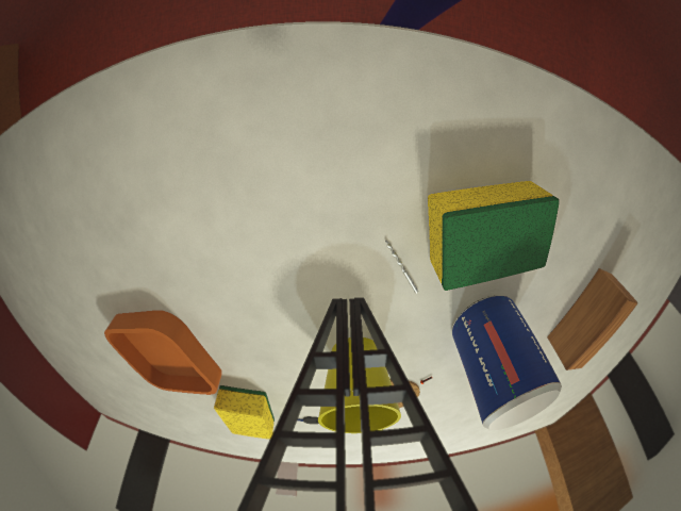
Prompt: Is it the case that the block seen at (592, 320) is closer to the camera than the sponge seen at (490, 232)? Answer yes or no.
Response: No

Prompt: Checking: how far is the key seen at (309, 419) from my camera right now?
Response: ~14.6 in

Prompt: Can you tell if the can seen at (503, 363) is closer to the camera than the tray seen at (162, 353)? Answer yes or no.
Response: Yes

